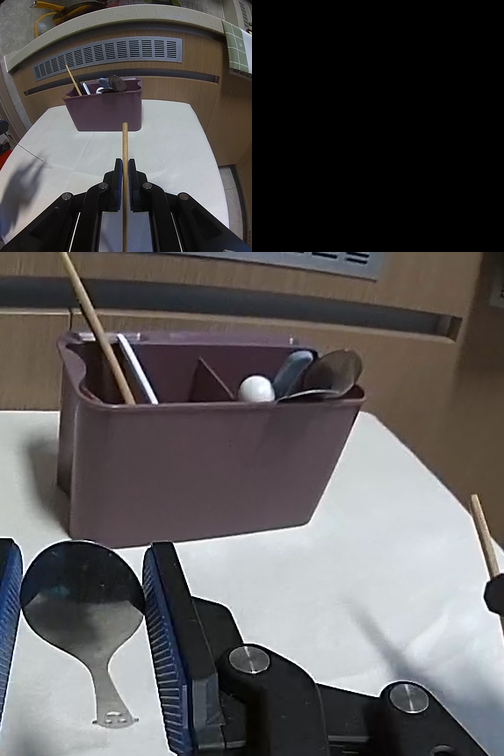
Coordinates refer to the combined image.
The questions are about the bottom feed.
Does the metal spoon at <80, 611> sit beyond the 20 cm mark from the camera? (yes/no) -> no
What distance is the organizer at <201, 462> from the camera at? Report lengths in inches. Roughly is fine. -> Roughly 12 in from the viewpoint.
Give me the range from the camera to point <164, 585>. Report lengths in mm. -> 106 mm, roughly.
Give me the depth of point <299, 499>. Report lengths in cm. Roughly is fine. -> It's roughly 37 cm from the lens.
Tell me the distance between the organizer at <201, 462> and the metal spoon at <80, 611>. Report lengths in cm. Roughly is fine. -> ~19 cm
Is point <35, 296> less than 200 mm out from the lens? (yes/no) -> no
